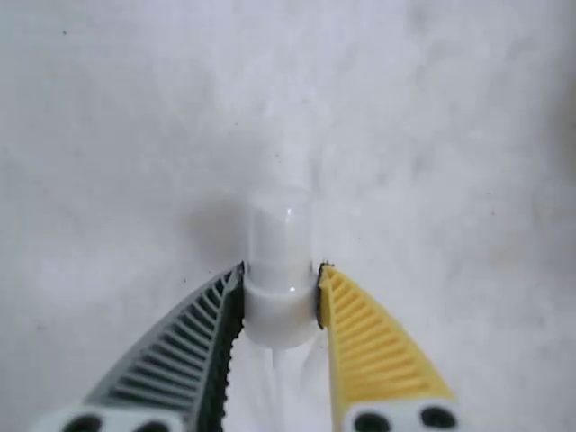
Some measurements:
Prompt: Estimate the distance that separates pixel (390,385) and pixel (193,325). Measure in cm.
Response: 5 cm or so.

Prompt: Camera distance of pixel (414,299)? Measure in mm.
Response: Estimated at 149 mm.

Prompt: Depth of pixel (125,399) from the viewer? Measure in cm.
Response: Looks like 8 cm.

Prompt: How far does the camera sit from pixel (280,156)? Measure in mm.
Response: About 143 mm from the camera.

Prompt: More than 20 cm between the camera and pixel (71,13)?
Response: No.

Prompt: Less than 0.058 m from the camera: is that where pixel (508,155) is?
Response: No.

